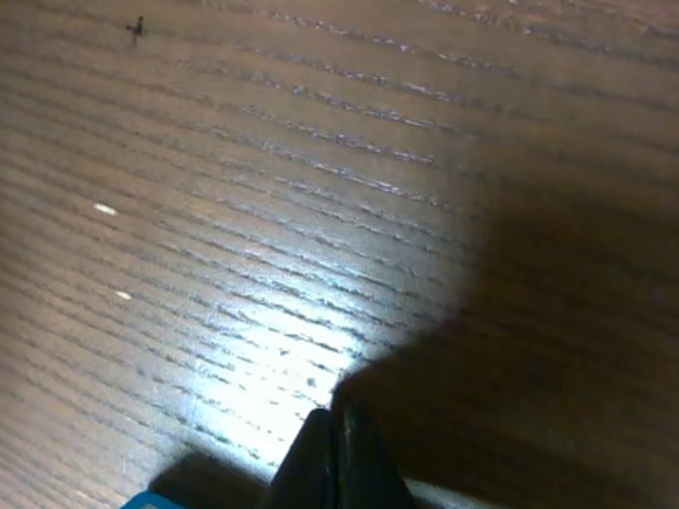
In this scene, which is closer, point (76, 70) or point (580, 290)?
point (580, 290)

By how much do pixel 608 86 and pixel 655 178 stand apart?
0.01 metres

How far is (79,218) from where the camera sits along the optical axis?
0.11m

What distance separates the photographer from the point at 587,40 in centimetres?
7.9

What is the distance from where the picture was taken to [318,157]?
9.2cm

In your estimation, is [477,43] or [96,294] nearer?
[477,43]

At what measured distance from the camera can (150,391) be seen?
0.354 feet

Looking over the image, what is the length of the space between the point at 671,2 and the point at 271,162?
0.212ft

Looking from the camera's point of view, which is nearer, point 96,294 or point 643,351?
point 643,351

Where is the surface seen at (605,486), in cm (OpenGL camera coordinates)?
(4.2, -3.7, -8.5)

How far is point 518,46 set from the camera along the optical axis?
81 mm

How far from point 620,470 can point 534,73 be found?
63mm

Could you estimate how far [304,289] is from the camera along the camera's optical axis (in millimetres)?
96

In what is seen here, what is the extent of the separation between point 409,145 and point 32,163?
0.08 m

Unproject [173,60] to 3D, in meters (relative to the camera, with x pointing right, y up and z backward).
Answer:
(-0.031, 0.036, -0.098)

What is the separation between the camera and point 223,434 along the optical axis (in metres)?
0.10

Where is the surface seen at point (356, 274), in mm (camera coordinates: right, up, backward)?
(3, -3, -93)

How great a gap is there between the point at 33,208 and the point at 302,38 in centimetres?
6.7

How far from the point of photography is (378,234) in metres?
0.09

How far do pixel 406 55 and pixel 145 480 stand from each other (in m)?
0.10

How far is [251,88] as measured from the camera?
3.71 inches
